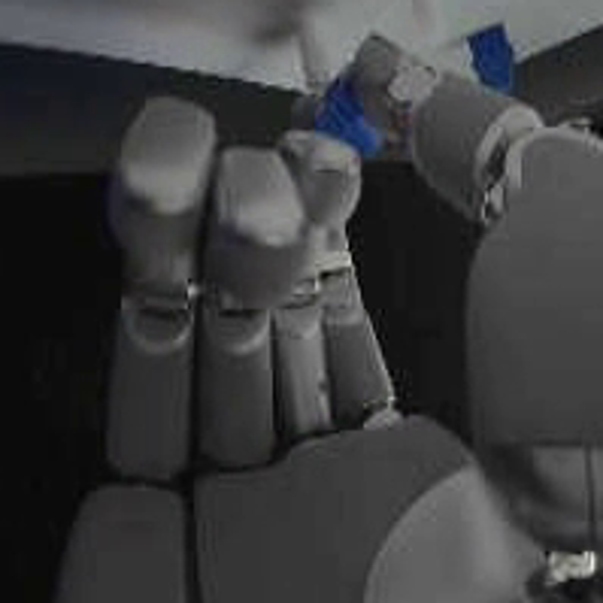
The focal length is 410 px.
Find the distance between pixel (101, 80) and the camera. Approximately 13.2 cm
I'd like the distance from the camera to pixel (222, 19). Approximately 10.9 cm
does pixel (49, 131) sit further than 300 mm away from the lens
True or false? False
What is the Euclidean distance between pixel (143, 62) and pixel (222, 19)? Approximately 3.1 cm
